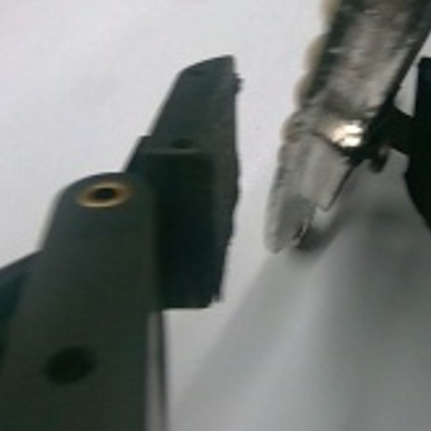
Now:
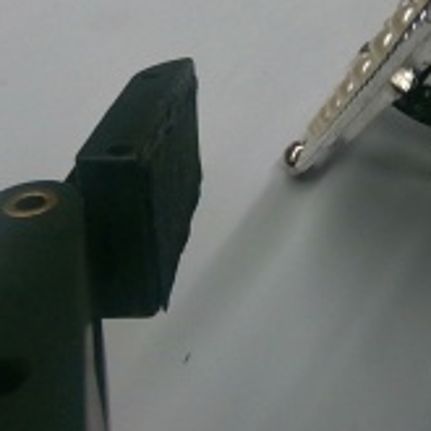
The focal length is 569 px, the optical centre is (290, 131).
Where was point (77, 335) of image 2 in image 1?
on the gripper
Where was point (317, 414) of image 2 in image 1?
out of view
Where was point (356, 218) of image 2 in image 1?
[370, 286]
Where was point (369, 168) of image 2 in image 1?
[381, 222]
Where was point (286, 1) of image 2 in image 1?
[277, 43]
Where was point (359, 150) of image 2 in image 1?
[367, 201]
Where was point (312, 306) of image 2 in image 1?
[323, 406]
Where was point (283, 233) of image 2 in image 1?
[285, 315]
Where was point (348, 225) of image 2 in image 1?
[361, 296]
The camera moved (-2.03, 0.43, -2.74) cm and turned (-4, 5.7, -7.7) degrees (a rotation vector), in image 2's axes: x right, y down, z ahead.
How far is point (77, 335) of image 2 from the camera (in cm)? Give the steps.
Match in image 1: it moves with the camera, so can't triangulate
Depth ≈ 5.4 cm
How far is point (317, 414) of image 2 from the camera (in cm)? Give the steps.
Match in image 1: out of view, so can't triangulate
Depth ≈ 14.9 cm
